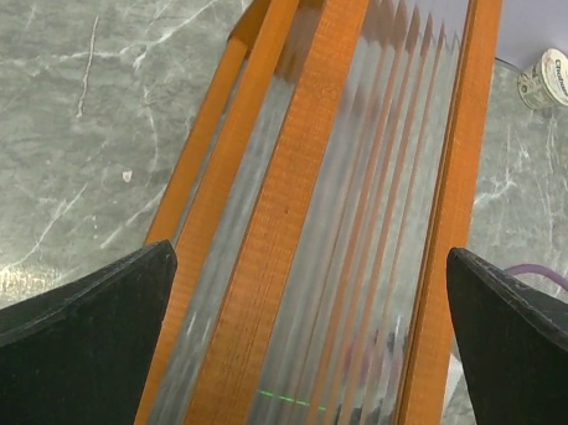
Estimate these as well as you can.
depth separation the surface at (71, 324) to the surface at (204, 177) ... 0.23 m
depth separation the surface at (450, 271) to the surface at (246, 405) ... 0.03 m
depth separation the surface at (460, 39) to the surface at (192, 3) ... 0.25 m
